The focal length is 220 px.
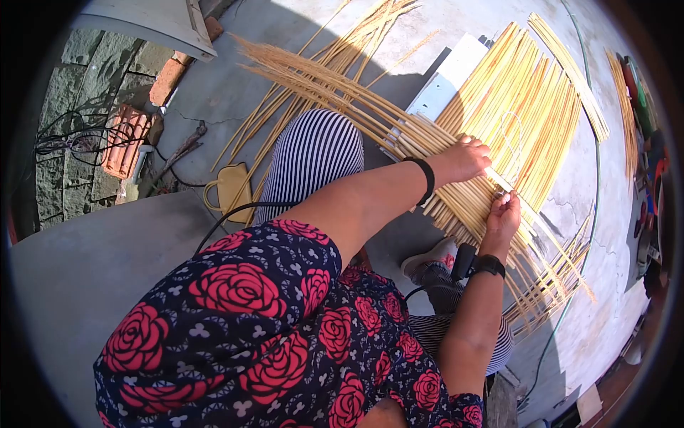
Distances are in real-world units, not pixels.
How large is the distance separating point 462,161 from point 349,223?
27.0 cm

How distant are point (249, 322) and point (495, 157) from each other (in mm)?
534

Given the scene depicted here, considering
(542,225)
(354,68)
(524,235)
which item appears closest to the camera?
(542,225)

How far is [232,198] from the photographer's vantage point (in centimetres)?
70.9

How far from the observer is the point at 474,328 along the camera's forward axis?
267 mm

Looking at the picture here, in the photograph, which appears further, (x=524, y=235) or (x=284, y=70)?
(x=524, y=235)

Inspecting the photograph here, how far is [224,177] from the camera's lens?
0.698m

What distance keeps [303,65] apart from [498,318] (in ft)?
2.007

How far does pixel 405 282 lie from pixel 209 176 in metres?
0.862

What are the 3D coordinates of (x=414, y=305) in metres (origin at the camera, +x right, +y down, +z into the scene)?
(0.294, 0.331, 0.803)

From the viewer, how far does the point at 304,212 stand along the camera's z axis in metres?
0.195

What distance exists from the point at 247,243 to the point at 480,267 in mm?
380

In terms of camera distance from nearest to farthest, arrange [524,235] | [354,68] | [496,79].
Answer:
[496,79] < [524,235] < [354,68]

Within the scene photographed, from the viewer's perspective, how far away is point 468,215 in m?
0.415

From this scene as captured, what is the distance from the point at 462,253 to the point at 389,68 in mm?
600

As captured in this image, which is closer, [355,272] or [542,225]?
[355,272]

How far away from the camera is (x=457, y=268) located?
35.5 centimetres

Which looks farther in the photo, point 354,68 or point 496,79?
point 354,68

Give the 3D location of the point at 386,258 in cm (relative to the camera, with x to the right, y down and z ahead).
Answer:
(15.6, 12.7, 75.4)

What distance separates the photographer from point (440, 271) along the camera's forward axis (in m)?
0.587

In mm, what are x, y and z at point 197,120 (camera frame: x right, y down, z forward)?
(-596, -423, 690)

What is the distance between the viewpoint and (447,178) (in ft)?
1.130

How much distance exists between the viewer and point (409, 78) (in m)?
0.582
